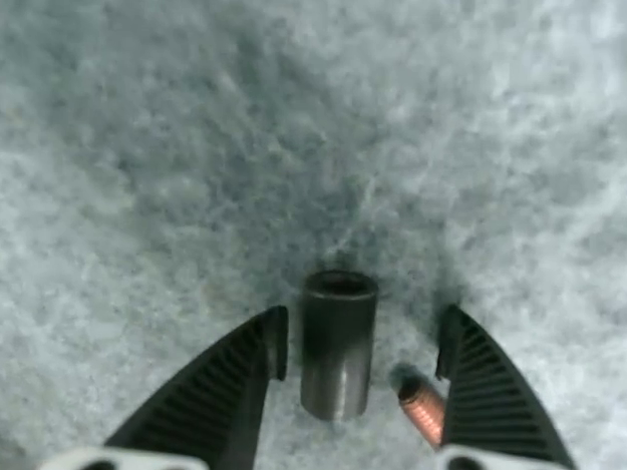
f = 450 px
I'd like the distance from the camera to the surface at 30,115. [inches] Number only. 4
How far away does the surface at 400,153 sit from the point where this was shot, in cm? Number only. 11
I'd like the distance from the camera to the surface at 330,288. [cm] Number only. 11
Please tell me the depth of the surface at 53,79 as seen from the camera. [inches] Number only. 4
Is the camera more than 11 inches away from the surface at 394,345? No.
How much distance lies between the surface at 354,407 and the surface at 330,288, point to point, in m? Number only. 0.03
